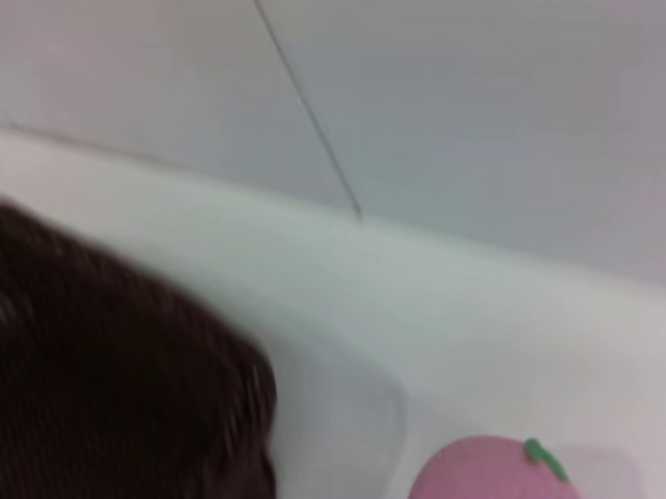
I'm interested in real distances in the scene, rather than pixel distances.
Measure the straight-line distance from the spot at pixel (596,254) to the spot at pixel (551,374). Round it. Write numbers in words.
Nine centimetres
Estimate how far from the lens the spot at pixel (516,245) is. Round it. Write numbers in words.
Forty-six centimetres
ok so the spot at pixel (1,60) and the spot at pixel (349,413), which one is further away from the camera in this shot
The spot at pixel (1,60)
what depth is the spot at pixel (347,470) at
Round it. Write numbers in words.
Forty-three centimetres
